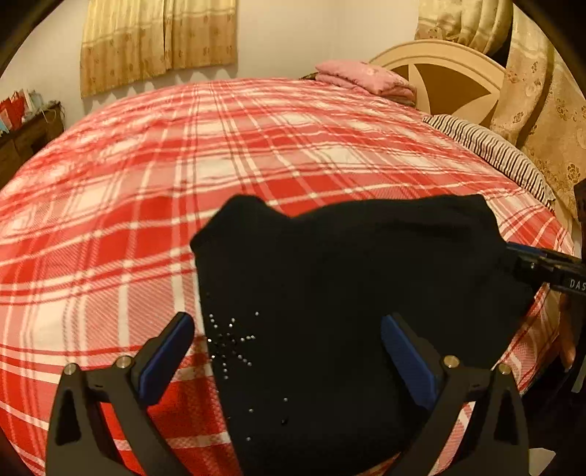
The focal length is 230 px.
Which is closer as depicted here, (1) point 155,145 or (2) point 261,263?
(2) point 261,263

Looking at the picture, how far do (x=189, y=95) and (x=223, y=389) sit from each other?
0.817 meters

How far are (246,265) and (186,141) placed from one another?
0.849ft

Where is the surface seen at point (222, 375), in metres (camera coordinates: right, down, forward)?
(-0.029, 0.058, 0.090)

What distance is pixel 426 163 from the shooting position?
316mm

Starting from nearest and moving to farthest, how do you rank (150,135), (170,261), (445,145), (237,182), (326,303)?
(326,303) → (170,261) → (237,182) → (150,135) → (445,145)

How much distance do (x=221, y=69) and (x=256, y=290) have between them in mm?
2149

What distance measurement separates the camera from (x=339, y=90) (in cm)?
82.3

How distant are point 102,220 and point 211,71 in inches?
80.47

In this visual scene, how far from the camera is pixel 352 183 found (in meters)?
0.224

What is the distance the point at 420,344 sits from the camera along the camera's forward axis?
2.99 inches

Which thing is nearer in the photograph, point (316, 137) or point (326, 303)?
point (326, 303)

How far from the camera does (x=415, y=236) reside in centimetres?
15.6

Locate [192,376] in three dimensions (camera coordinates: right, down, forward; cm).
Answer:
(-4.8, 6.5, 9.5)

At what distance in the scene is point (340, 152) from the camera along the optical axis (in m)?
0.282

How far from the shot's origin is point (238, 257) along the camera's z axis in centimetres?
12.6

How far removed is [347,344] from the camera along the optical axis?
0.103 m

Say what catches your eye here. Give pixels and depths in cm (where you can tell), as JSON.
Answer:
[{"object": "black folded pants", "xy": [348, 293], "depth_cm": 11.9}, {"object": "striped pillow", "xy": [491, 150]}, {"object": "folded pink blanket", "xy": [366, 79], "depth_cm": 83.4}, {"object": "cream wooden headboard", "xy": [447, 59]}]
